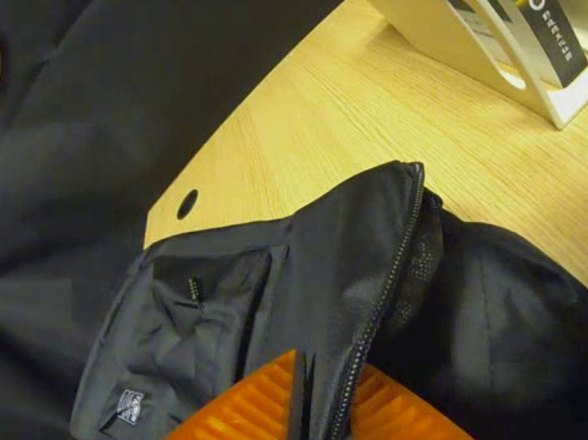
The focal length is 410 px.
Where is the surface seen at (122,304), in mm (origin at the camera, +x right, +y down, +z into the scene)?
(-193, 110, 412)

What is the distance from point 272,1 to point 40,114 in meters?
0.46

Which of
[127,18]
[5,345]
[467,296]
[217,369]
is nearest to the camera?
[467,296]

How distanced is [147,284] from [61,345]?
0.65 m

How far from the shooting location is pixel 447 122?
0.975 feet

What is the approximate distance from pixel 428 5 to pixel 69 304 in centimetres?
101.9

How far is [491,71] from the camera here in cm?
23.7

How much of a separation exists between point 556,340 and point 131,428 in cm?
36.4

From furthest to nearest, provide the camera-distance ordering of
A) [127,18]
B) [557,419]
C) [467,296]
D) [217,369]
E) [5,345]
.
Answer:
[5,345] → [127,18] → [217,369] → [467,296] → [557,419]

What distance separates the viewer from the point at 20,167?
0.63m

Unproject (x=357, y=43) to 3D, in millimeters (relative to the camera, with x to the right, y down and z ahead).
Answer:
(86, -276, 492)

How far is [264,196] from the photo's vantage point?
46.1 cm

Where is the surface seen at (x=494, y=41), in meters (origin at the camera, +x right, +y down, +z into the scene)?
(0.119, -0.119, 0.192)

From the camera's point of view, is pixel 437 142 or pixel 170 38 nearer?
pixel 437 142

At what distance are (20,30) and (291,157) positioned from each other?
500 millimetres

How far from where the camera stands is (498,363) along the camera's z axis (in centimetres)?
15.0

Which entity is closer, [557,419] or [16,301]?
[557,419]

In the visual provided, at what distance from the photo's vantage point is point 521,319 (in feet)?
0.51

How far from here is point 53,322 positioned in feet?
2.75

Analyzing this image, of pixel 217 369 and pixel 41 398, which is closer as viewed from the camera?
pixel 217 369

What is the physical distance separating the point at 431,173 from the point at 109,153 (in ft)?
2.00

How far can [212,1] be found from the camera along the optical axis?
1.757 ft

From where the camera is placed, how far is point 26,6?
42.5cm
